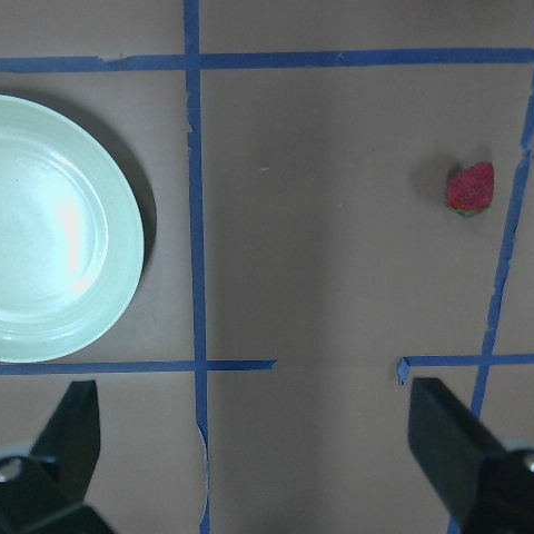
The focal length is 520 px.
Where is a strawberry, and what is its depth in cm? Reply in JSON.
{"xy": [470, 189], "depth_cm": 35.6}
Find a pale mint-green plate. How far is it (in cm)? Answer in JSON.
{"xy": [2, 228], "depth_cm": 38.7}
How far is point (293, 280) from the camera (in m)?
0.409
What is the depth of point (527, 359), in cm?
43.5
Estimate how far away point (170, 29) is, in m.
0.345
